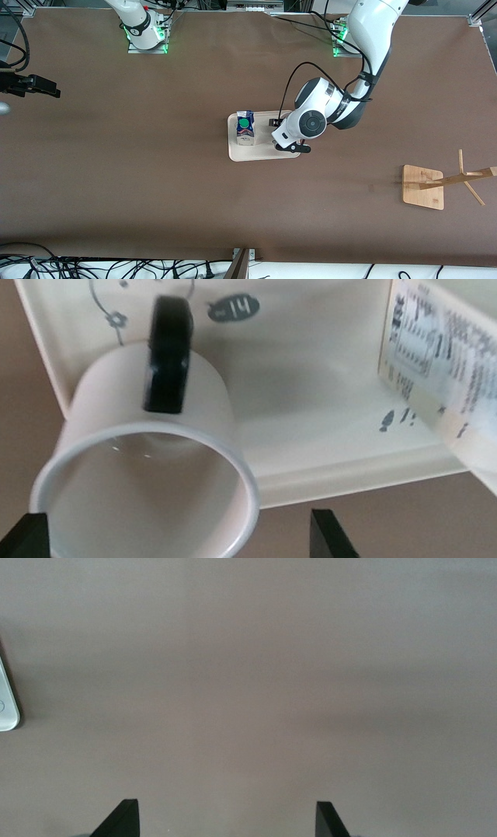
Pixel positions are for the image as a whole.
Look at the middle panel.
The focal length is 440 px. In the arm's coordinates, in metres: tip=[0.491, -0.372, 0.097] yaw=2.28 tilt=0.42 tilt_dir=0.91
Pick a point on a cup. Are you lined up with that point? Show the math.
Cup: pixel (144, 479)
Going straight down, the gripper lands at: (175, 374)
Error right in the image ≈ -0.021 m
Error up in the image ≈ -0.047 m
Image right, in the arm's axes = (cos(yaw), sin(yaw)) = (cos(2.28), sin(2.28)) = (-0.651, 0.759)
Image up, in the arm's axes = (-sin(yaw), cos(yaw)) = (-0.759, -0.651)
Move = error right * image right + error up * image up = -0.021 * (-0.651, 0.759) + (-0.047) * (-0.759, -0.651) = (0.049, 0.015) m
Target = tip + move = (0.491, -0.372) + (0.049, 0.015) = (0.540, -0.357) m
Length of the move = sqrt(0.049^2 + 0.015^2) = 0.051 m
Lined up (within 0.02 m)? 0.051 >= 0.02, so no
